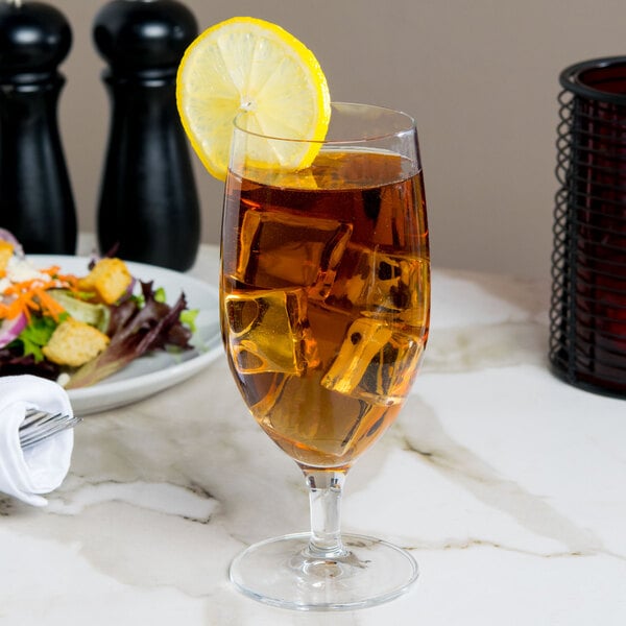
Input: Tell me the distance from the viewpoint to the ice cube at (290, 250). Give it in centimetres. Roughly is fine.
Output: 62cm.
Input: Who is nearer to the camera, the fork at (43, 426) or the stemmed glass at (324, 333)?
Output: The stemmed glass.
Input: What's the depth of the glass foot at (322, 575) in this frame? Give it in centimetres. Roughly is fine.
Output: 66cm.
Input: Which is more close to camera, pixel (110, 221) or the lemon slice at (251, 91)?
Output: The lemon slice at (251, 91).
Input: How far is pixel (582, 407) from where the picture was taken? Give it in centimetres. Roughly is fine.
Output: 82cm.
